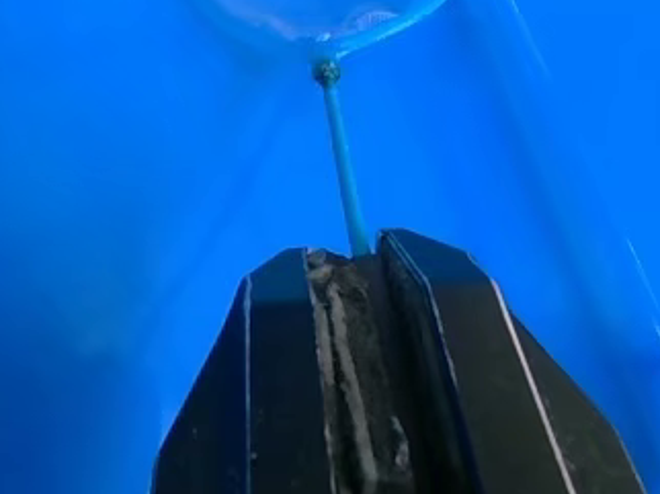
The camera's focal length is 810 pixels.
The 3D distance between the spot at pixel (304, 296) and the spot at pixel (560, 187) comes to 13.0cm.
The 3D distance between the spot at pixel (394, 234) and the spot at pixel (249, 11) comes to 8.7cm.
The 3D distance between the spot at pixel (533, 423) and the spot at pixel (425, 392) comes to 0.9cm.
